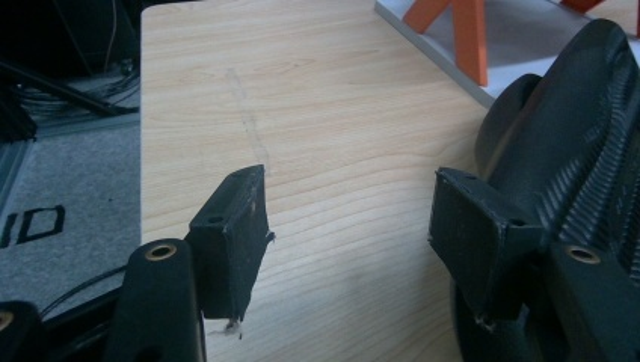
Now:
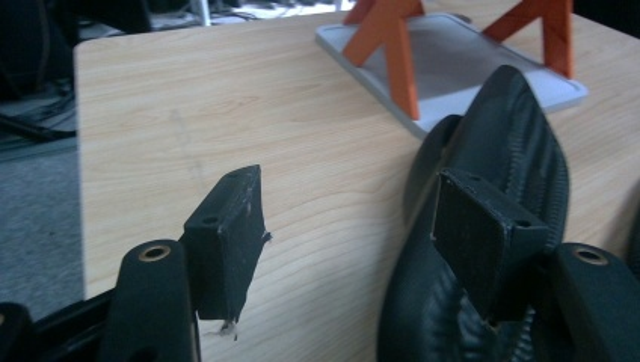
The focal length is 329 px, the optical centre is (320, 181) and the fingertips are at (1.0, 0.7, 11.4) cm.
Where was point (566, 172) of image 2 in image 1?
out of view
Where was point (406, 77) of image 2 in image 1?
[476, 41]
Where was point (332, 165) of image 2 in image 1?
[390, 127]
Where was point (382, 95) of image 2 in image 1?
[446, 62]
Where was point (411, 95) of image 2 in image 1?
[480, 60]
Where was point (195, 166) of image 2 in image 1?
[249, 120]
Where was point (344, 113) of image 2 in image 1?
[404, 79]
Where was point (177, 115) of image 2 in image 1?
[233, 73]
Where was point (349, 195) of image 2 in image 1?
[407, 157]
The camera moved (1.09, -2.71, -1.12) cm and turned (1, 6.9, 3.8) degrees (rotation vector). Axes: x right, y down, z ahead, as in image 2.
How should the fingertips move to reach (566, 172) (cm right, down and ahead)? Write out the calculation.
In image 1: out of view, so can't triangulate
Depth by eye ≈ 26.0 cm
Right of the camera ≈ 19.7 cm
Down from the camera ≈ -0.7 cm
Offset = (right, down, depth) − fingertips = (19.7, -0.7, 26.0) − (1.0, 0.7, 11.4) = (18.7, -1.4, 14.6) cm
Between the fingers? no
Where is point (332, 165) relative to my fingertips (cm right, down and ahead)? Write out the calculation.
In image 1: (390, 127)
Lens distortion: small
Corrected for the turn = (390, 127) rotated by (-1, -6.9, -3.8) degrees = (346, 131)
Parallax in y = 131 − 165 = -34 px
Pixels from centre = 131 − 181 = -50 px
Depth = (focal length × move down − pixels from centre × move ahead) / parallax = (329 × (-2.71) − (-50) × (-1.12)) / (-34) = (-891.59 − 56) / (-34) = -947.59 / (-34) = 27.9 cm
Right of the camera = (x − centre x) × depth / focal length = (332 − 320) × 27.9 / 329 = 1.0 cm
Down from the camera = (y − centre y) × depth / focal length = (165 − 181) × 27.9 / 329 = -1.4 cm
Offset = (right, down, depth) − fingertips = (1.0, -1.4, 27.9) − (1.0, 0.7, 11.4) = (0.0, -2.1, 16.5) cm
Between the fingers? no
